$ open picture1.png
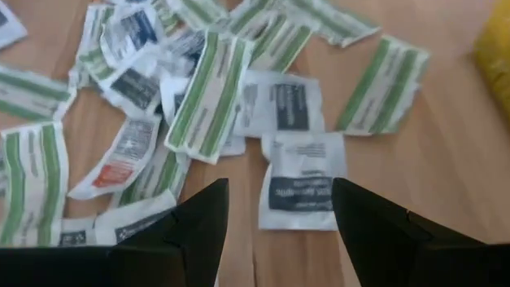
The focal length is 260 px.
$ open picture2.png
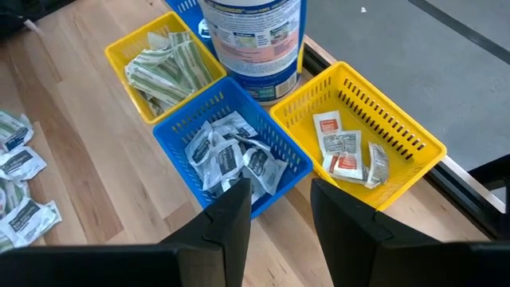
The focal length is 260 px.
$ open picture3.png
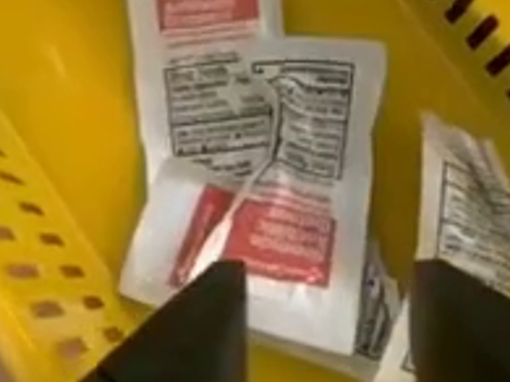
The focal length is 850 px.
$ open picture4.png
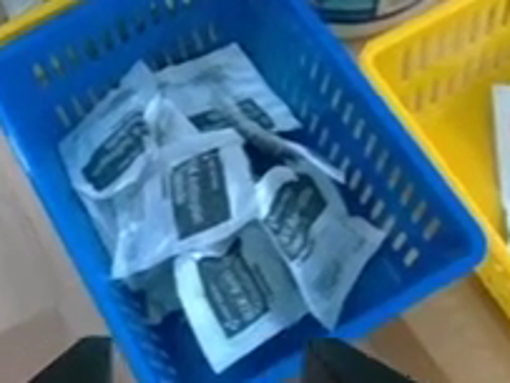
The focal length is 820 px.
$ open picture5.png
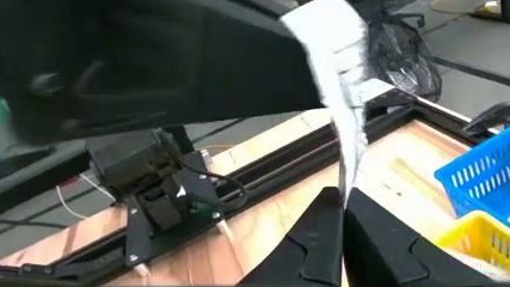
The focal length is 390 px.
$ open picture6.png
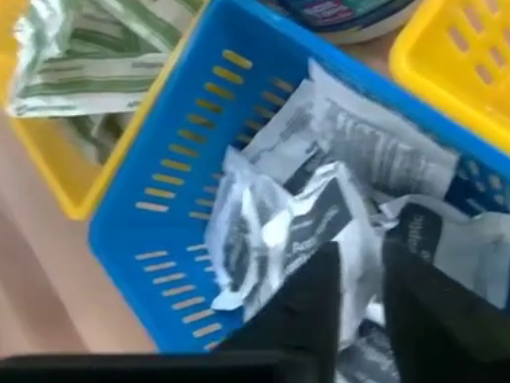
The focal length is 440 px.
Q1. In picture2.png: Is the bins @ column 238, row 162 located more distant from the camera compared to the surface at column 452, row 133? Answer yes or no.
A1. No.

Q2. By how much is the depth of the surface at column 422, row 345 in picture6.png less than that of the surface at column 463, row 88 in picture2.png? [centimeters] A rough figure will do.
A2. 122 cm.

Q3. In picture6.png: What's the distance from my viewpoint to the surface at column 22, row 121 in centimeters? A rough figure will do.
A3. 23 cm.

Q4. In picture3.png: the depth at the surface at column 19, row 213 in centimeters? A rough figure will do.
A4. 15 cm.

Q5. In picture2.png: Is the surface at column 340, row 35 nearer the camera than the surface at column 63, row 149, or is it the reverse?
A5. The surface at column 63, row 149.

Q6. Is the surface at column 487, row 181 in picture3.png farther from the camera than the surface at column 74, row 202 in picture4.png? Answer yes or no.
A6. No.

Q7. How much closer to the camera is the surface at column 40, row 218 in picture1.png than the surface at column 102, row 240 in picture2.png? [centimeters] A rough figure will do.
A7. 16 cm.

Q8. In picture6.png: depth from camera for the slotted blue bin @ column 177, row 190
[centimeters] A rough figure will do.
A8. 19 cm.

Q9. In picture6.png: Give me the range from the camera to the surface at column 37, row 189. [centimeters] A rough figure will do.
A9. 32 cm.

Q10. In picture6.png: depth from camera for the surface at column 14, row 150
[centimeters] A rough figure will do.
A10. 35 cm.

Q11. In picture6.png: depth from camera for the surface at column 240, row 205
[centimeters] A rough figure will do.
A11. 17 cm.

